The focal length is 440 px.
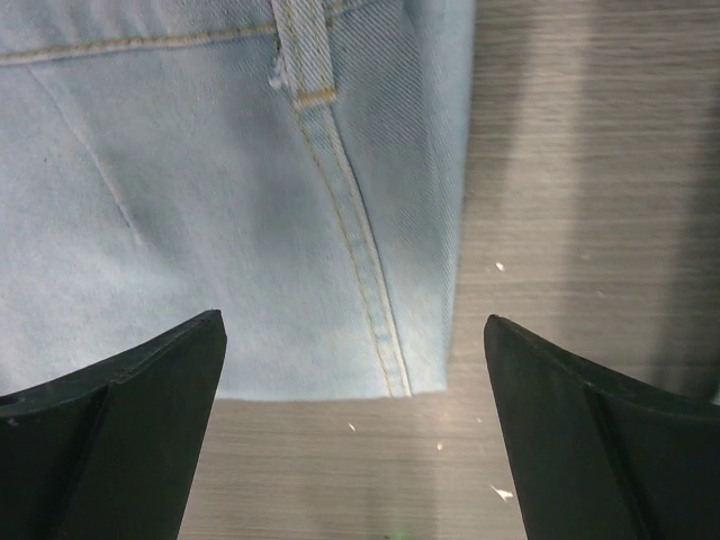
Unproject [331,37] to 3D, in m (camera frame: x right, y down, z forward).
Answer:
(-0.007, -0.059, 0.110)

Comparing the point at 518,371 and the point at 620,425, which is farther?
the point at 518,371

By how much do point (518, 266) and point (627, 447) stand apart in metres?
0.131

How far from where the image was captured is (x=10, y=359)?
0.219m

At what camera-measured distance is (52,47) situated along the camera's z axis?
12.7 cm

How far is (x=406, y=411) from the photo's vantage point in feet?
0.841

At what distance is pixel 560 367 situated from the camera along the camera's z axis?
0.316 ft

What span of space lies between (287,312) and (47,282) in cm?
11.0

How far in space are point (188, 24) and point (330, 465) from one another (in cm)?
26.6

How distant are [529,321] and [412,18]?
0.482 ft

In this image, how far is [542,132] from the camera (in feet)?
0.530

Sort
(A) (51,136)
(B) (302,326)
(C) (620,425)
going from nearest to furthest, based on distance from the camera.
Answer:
(C) (620,425) < (A) (51,136) < (B) (302,326)

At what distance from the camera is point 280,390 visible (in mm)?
216

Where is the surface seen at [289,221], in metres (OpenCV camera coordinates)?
(-0.025, -0.018, 0.159)

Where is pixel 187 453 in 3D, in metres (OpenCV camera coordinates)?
(-0.046, 0.048, 0.116)

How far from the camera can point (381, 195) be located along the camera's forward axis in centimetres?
14.8

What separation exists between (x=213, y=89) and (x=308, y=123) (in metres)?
0.029

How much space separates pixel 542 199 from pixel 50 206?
19.5 centimetres

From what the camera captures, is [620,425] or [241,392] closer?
[620,425]

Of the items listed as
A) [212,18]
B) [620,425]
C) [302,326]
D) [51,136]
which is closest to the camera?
[620,425]

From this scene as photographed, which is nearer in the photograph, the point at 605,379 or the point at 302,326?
the point at 605,379

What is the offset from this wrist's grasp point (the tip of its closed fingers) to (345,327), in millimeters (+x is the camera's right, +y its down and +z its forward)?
(-4, 7, 39)

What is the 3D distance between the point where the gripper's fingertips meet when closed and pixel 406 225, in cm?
3.9

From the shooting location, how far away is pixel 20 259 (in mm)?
191

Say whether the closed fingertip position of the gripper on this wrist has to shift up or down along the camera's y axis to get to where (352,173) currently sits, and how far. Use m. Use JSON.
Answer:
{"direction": "up", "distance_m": 0.048}

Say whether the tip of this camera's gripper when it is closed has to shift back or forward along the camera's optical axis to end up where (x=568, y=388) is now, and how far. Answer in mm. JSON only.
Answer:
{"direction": "back", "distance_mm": 60}

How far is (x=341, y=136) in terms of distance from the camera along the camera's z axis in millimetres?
131
